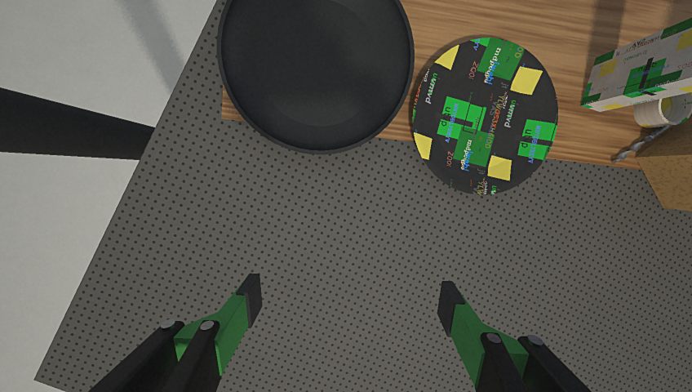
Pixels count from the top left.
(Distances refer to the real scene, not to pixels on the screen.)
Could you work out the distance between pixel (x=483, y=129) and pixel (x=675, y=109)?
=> about 9 inches
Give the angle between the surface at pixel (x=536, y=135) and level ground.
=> about 20°
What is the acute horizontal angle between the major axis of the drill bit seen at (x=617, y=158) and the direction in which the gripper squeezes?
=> about 35°
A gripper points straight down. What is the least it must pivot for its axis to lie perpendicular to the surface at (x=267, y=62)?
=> about 0°
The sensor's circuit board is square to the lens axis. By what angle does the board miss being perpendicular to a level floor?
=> about 83°
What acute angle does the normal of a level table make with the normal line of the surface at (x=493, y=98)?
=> about 0°
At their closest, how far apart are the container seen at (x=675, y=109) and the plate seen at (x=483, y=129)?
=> about 4 inches
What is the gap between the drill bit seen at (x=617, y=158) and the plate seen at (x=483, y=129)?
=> about 4 inches
